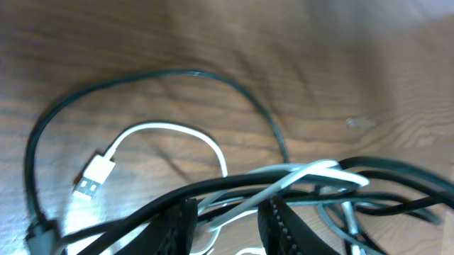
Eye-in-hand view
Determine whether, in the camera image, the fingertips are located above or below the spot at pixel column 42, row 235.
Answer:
above
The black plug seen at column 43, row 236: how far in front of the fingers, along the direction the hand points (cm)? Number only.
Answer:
2.4
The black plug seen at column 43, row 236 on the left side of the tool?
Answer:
yes
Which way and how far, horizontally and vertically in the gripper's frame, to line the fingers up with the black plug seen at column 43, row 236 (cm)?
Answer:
left by 11.2, down by 4.9
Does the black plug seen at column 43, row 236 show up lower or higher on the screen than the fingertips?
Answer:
lower
